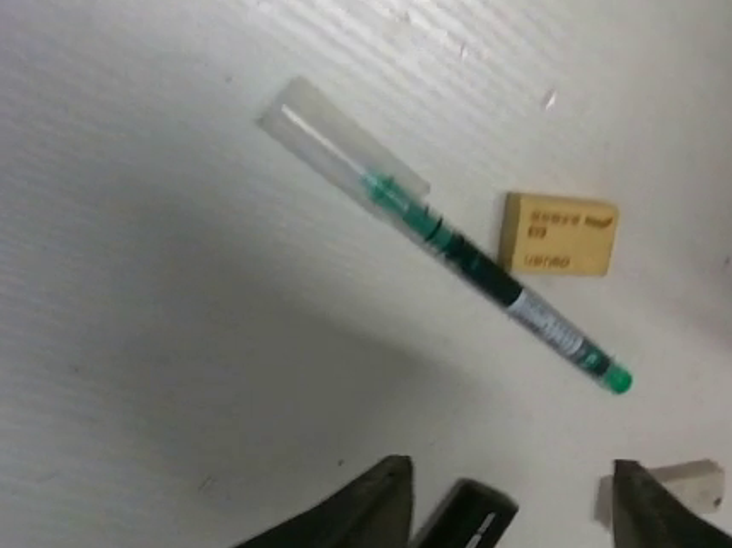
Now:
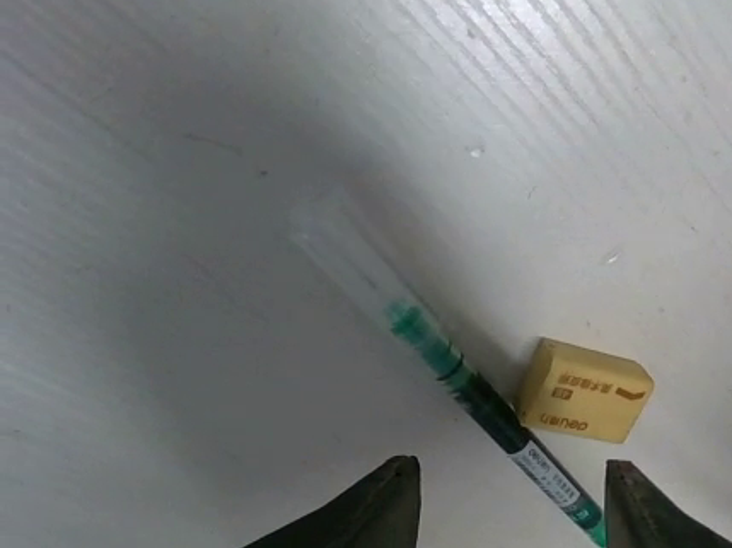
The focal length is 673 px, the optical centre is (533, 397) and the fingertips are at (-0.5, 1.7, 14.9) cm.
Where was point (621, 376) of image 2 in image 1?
[586, 206]
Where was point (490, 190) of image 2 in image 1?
[425, 55]
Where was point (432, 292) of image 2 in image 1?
[401, 160]
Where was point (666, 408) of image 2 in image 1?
[638, 238]
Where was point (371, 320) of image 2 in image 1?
[349, 194]
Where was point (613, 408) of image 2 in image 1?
[587, 240]
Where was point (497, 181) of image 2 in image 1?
[429, 46]
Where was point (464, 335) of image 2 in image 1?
[438, 197]
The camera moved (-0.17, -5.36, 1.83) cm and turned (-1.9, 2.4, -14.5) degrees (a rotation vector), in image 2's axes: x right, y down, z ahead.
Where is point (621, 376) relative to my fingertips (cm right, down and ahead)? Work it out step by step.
In image 1: (586, 206)
Lens distortion: small
Corrected for the turn = (586, 206) rotated by (1.9, -2.4, 14.5) degrees = (608, 199)
Shift in y = 199 - 376 = -177 px
Pixels from centre = 199 - 397 = -198 px
Depth = (focal length × move down - pixels from centre × move ahead) / shift = (673 × (-5.36) - (-198) × 1.83) / (-177) = (-3607.28 - (-362.34)) / (-177) = -3244.94 / (-177) = 18.3 cm
Right of the camera = (x - centre x) × depth / focal length = (621 - 533) × 18.3 / 673 = 2.4 cm
Down from the camera = (y - centre y) × depth / focal length = (376 - 397) × 18.3 / 673 = -0.6 cm
From the fingertips = (right, down, depth) - fingertips = (2.4, -0.6, 18.3) - (-0.5, 1.7, 14.9) = (2.9, -2.3, 3.4) cm
Is that point where the fingertips would close? no
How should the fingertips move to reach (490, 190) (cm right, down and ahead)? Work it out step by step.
In image 1: (425, 55)
Lens distortion: small
Corrected for the turn = (425, 55) rotated by (1.9, -2.4, 14.5) degrees = (488, 5)
Shift in y = 5 - 190 = -185 px
Pixels from centre = 5 - 397 = -392 px
Depth = (focal length × move down - pixels from centre × move ahead) / shift = (673 × (-5.36) - (-392) × 1.83) / (-185) = (-3607.28 - (-717.36)) / (-185) = -2889.92 / (-185) = 15.6 cm
Right of the camera = (x - centre x) × depth / focal length = (490 - 533) × 15.6 / 673 = -1.0 cm
Down from the camera = (y - centre y) × depth / focal length = (190 - 397) × 15.6 / 673 = -4.8 cm
From the fingertips = (right, down, depth) - fingertips = (-1.0, -4.8, 15.6) - (-0.5, 1.7, 14.9) = (-0.5, -6.5, 0.7) cm
Is that point where the fingertips would close? no
